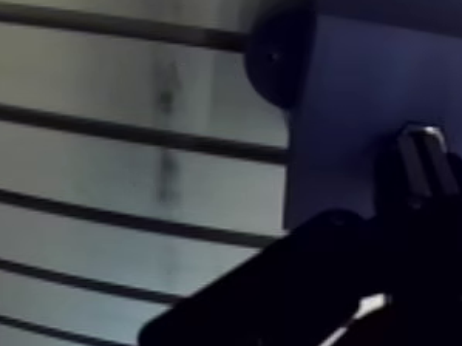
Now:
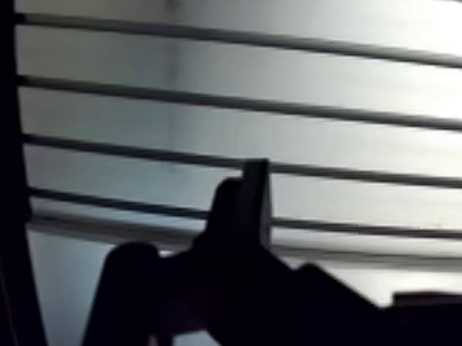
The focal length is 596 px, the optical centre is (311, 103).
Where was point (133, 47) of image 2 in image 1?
[113, 240]
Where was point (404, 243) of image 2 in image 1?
out of view
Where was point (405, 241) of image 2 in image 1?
out of view
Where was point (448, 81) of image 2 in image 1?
out of view
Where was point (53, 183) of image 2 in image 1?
out of view
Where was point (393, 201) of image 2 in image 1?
out of view
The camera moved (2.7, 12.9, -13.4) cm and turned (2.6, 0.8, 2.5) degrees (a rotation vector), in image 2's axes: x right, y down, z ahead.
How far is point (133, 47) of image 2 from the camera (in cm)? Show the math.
Match in image 1: (113, 240)
Lens distortion: too large to triangulate
Depth ≈ 41.5 cm
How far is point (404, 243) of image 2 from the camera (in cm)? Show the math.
Match in image 1: out of view, so can't triangulate
Depth ≈ 48.6 cm
